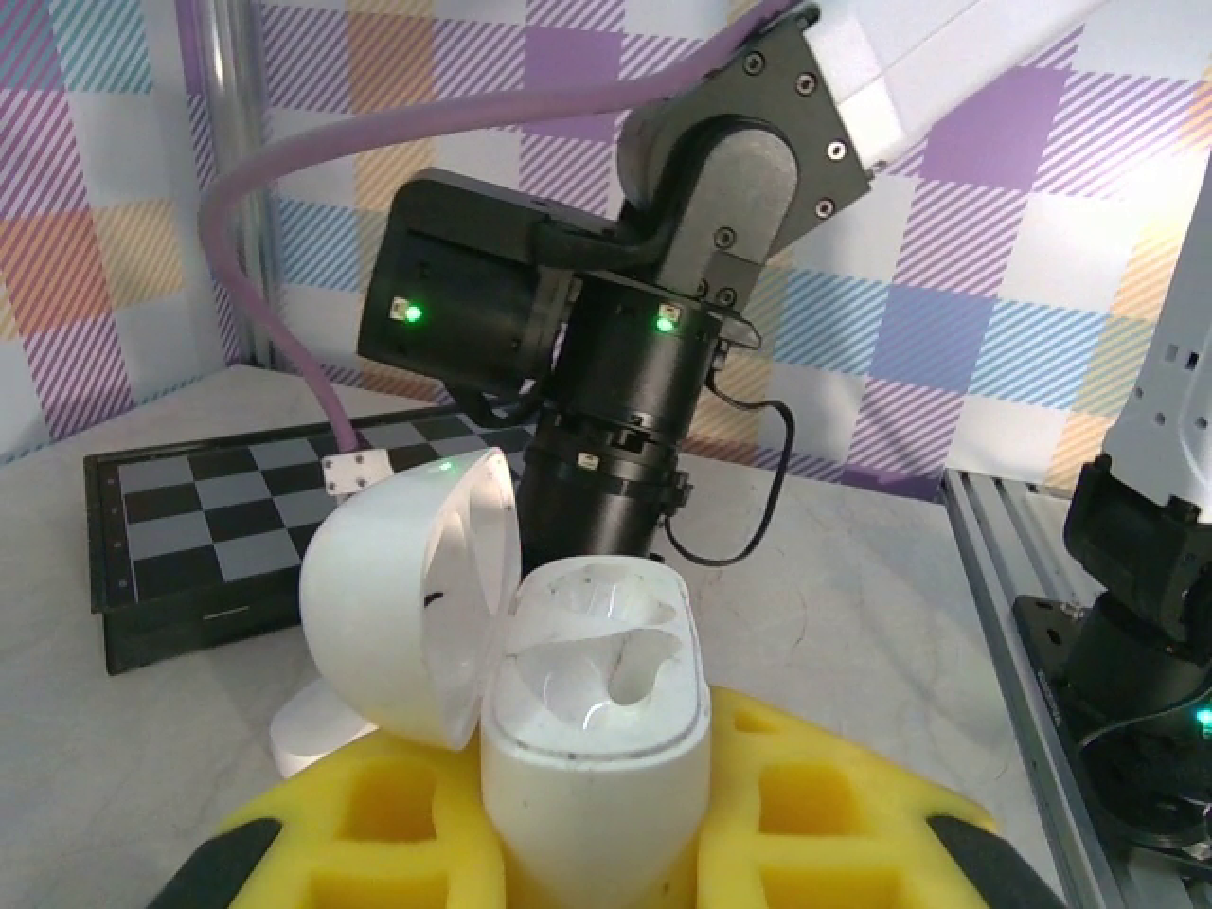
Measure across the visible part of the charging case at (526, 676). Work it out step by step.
Real size ≈ 3.8 cm
Opposite edges: (304, 570), (709, 764)
Size in pixels = √((709 − 304)² + (764 − 570)²) = 449 px
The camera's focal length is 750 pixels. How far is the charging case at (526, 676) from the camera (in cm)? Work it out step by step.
Distance from the camera = focal length × real size ÷ size in pixels = 750 × 3.8 ÷ 449 = 6.3 cm
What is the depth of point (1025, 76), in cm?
57.0
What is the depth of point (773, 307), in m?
0.687
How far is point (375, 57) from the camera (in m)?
0.692
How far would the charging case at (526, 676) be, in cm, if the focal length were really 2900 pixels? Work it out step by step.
Distance from the camera = focal length × real size ÷ size in pixels = 2900 × 3.8 ÷ 449 = 24.5 cm
